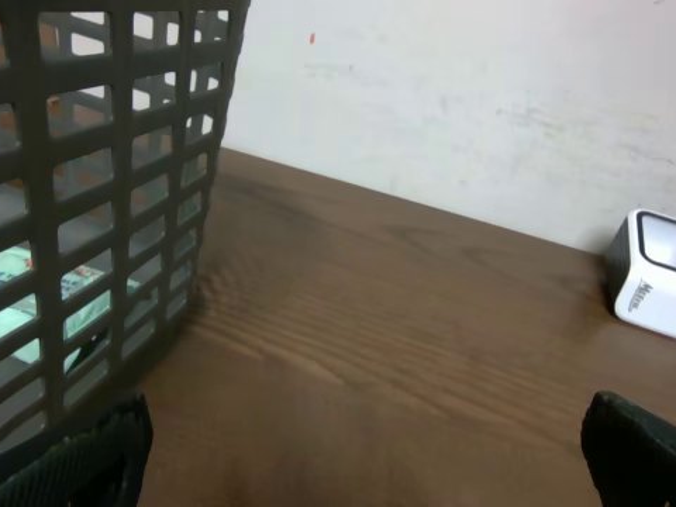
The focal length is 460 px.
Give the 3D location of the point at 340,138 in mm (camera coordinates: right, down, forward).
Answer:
(4, -153, 611)

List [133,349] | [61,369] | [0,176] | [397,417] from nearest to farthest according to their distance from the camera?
[0,176]
[61,369]
[133,349]
[397,417]

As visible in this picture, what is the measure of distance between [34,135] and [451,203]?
53.4 cm

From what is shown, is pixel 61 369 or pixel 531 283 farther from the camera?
pixel 531 283

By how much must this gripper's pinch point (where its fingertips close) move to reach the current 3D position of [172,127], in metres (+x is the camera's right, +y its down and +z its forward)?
(-0.077, -0.090, 0.111)

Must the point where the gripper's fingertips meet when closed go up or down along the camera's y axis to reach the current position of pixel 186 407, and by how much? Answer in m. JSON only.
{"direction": "down", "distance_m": 0.061}

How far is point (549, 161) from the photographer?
1.824 feet

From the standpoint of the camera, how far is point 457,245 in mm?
535

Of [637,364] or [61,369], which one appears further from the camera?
[637,364]

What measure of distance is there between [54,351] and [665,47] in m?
0.61

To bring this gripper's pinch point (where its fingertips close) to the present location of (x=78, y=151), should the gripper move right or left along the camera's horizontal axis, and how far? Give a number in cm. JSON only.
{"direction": "left", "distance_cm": 9.1}

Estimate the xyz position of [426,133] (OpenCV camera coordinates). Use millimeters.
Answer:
(113, -154, 578)

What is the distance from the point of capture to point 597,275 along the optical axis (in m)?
0.54

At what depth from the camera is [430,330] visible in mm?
392

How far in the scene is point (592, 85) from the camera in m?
0.51

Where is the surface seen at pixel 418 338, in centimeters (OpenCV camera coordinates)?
(6.8, 7.1, 38.0)

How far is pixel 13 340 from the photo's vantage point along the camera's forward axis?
169mm

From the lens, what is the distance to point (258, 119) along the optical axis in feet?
2.05

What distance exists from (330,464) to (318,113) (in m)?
0.45

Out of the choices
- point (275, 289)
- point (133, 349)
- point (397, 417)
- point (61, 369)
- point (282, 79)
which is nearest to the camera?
point (61, 369)

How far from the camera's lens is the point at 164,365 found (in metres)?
0.31

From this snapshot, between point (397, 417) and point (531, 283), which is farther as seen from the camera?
point (531, 283)

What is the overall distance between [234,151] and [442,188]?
0.959 feet

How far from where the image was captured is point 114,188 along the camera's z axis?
0.603ft

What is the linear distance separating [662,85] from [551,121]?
4.73 inches

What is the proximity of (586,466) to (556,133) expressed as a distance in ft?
1.28

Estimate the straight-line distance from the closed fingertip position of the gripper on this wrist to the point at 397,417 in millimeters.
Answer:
229
